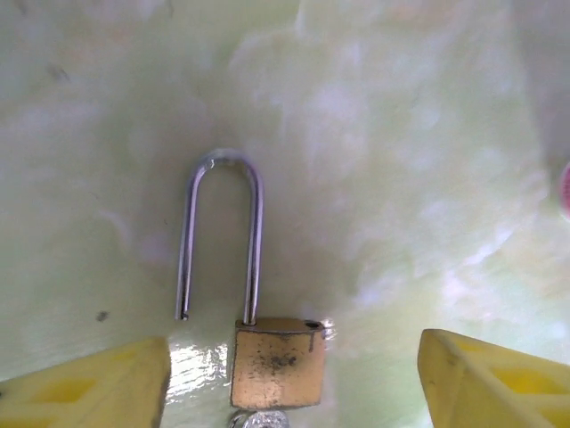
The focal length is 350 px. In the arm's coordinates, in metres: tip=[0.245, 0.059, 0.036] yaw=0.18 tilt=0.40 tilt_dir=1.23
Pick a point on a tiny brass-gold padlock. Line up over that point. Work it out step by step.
Tiny brass-gold padlock: at (277, 361)
Spot straight below the gripper: (282, 326)
Offset right in the image ≈ -0.002 m
Offset up in the image ≈ -0.012 m
Image right, in the arm's axes = (cos(yaw), sin(yaw)) = (cos(0.18), sin(0.18)) = (0.984, 0.179)
Image up, in the arm's axes = (-sin(yaw), cos(yaw)) = (-0.179, 0.984)
Move = offset right × image right + offset up × image up = -0.002 × (0.984, 0.179) + (-0.012) × (-0.179, 0.984) = (0.000, -0.012) m
Goal = tip + move = (0.245, 0.059) + (0.000, -0.012) = (0.245, 0.047) m
Length of the move = √(0.000² + (-0.012)²) = 0.012 m
Lined up before the move (within 0.02 m)? 0.012 < 0.02, so yes
